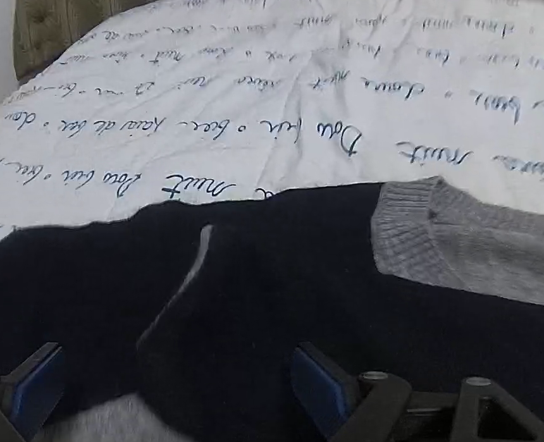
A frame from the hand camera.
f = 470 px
How far off is the spot at (129, 417) from whoever took this picture? No need to be exact. Spell it out.
=> Seventeen centimetres
How far off is the spot at (388, 406) from whoever took this picture? No need to be exact. Spell it out.
=> Eight centimetres
between the spot at (484, 335) and the spot at (319, 6) which is further from camera
=> The spot at (319, 6)
Of the two, the spot at (122, 401) and the spot at (42, 120), which one is farther back?
=> The spot at (42, 120)
